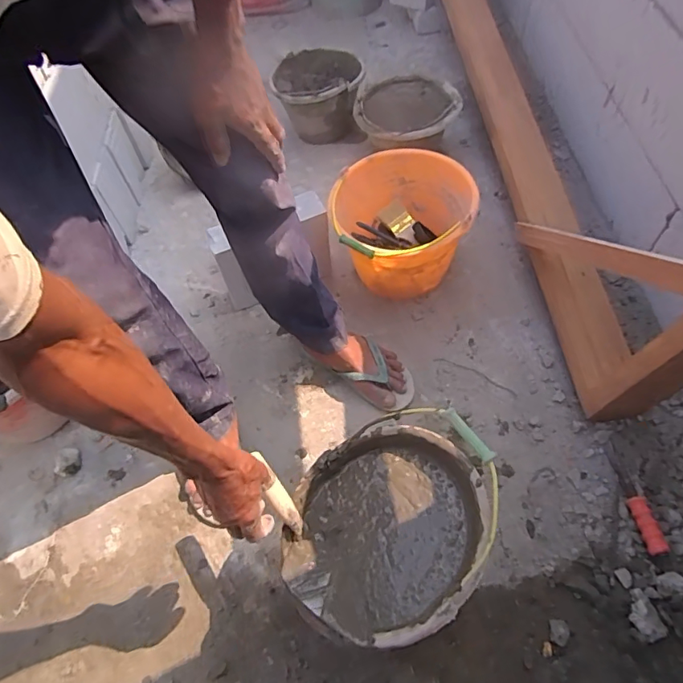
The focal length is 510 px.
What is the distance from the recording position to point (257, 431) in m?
1.009

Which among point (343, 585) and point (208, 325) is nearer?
point (343, 585)

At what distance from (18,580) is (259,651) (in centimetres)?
44.4

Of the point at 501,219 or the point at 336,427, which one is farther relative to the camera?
the point at 501,219

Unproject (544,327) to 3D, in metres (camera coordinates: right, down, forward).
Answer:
(0.419, -0.029, 1.050)

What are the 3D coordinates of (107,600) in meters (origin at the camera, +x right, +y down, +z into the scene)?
(-0.393, 0.434, 0.852)

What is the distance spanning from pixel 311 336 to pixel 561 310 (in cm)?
48.2

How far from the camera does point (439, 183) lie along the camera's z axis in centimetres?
109.1

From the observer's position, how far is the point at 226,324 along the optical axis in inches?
46.38

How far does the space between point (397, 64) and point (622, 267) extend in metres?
1.151

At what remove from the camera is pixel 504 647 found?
2.525 ft

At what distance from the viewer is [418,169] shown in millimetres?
1105

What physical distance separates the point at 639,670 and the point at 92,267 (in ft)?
3.002

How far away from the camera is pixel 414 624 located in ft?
2.061

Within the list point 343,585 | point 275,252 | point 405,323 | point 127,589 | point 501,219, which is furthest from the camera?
point 501,219

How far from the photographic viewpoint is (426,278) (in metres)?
1.043

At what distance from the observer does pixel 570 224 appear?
3.537 feet

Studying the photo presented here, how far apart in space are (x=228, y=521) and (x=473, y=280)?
2.550 ft

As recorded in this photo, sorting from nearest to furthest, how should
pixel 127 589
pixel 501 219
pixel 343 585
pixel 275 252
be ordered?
pixel 343 585 < pixel 275 252 < pixel 127 589 < pixel 501 219

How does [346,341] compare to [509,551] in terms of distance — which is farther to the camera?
[346,341]

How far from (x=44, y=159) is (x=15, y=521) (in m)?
0.740

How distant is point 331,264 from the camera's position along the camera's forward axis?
3.864 ft

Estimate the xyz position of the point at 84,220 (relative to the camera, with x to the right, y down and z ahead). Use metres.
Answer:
(-0.272, -0.128, 0.539)
